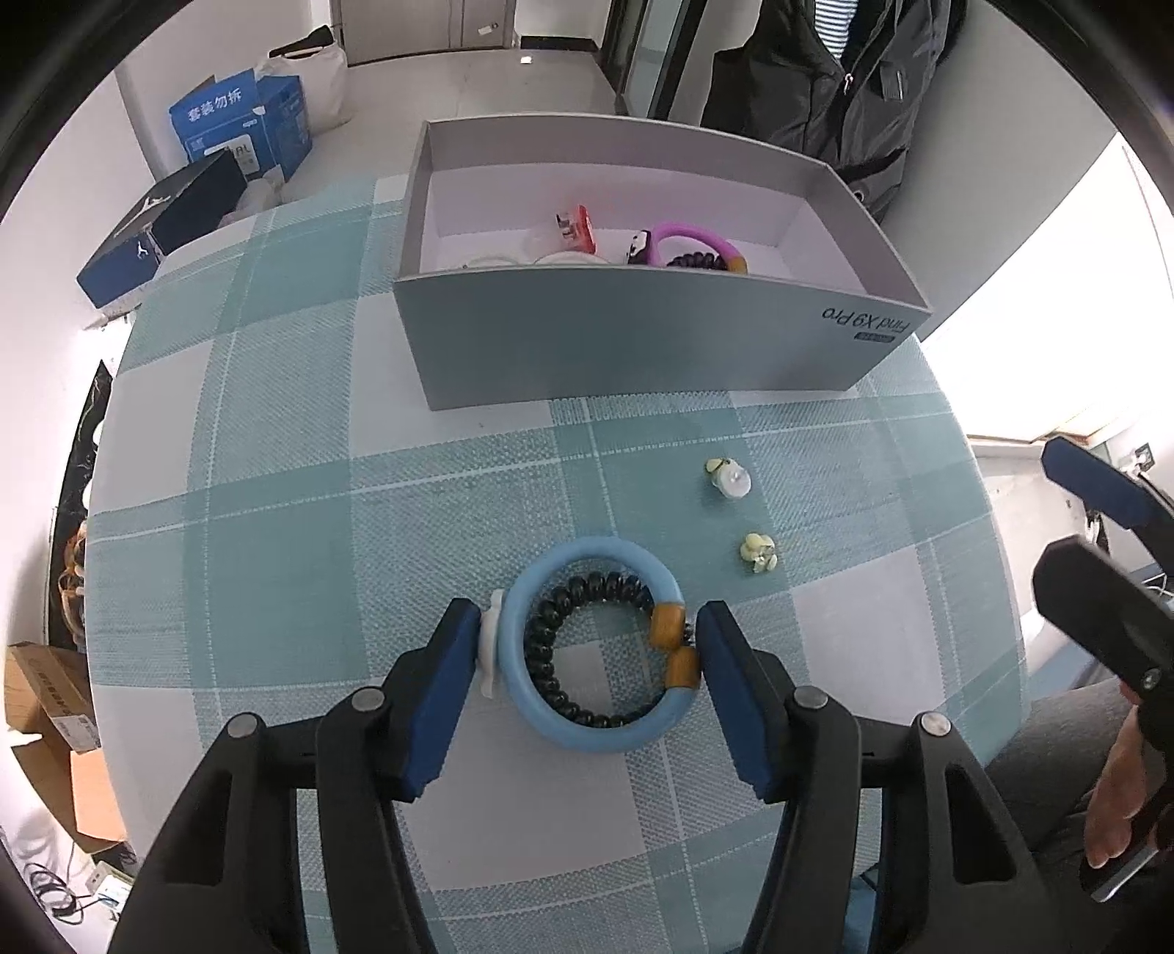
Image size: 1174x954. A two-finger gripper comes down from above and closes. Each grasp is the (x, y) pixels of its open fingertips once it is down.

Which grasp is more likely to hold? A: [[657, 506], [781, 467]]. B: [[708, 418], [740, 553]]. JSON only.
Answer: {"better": "A", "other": "blocked"}

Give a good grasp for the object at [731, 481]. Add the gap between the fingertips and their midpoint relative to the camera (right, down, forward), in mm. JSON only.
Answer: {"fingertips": [[650, 503], [787, 467]], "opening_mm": 58, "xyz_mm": [48, -6, 152]}

